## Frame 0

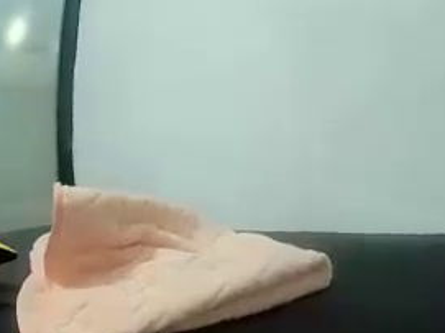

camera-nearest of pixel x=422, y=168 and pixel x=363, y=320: pixel x=363, y=320
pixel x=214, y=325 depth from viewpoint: 24 cm
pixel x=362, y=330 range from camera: 20 cm
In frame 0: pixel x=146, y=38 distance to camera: 88 cm
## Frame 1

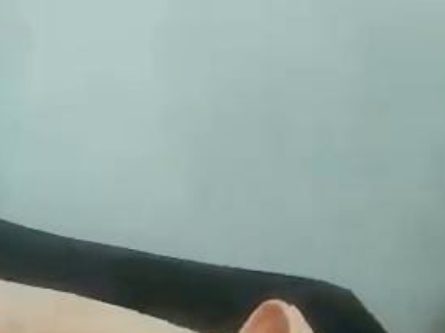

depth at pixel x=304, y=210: 57 cm
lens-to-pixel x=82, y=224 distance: 63 cm
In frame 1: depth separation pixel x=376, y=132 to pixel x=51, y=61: 12 cm
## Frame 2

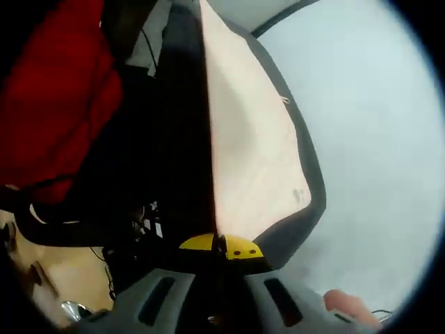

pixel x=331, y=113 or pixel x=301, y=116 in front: pixel x=331, y=113
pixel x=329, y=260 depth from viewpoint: 47 cm
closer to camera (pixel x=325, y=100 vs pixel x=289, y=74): pixel x=325, y=100
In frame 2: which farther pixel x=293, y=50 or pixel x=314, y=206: pixel x=293, y=50
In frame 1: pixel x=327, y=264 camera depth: 55 cm
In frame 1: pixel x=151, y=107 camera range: 63 cm
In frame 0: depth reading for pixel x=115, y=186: 97 cm
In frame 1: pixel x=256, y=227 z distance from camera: 58 cm
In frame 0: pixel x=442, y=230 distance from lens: 47 cm
